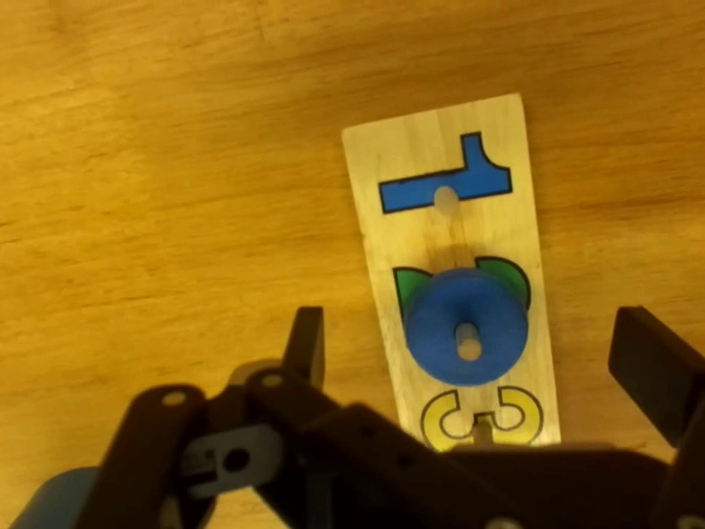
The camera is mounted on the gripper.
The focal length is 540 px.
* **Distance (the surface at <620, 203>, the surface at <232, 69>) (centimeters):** 13.1
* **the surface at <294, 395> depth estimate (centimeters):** 10.9
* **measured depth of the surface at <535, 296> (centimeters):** 17.6
